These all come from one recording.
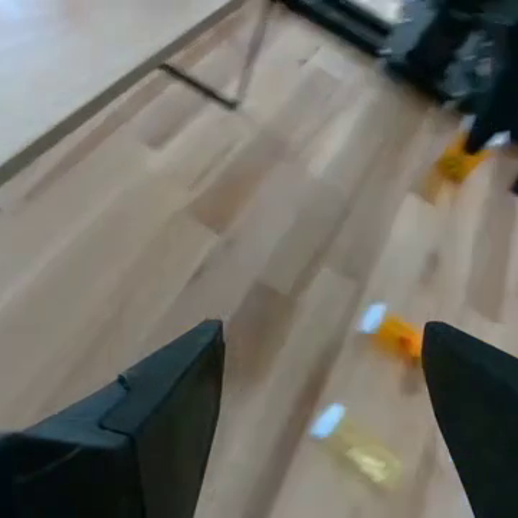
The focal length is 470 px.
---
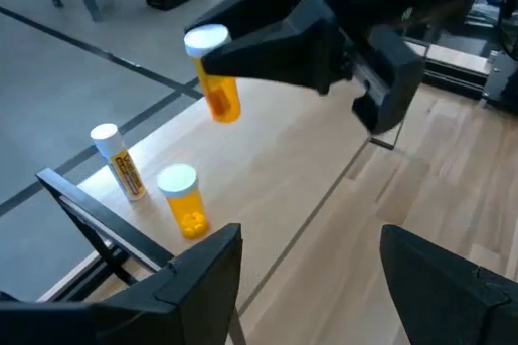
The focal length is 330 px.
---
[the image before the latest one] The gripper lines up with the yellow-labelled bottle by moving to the right.
